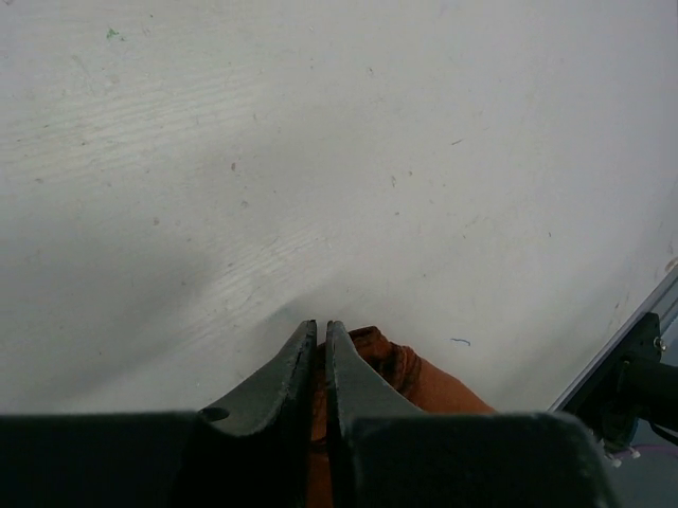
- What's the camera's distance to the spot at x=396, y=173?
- 25.7 cm
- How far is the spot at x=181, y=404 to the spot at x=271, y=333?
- 5.5 cm
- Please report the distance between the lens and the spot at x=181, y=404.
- 19.7 cm
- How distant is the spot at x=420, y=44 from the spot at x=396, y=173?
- 8.2 cm
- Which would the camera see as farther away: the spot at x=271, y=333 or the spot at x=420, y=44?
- the spot at x=420, y=44
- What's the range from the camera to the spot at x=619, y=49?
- 39.7 cm
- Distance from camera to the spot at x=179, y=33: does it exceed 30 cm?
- no
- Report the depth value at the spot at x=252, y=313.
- 21.3 cm
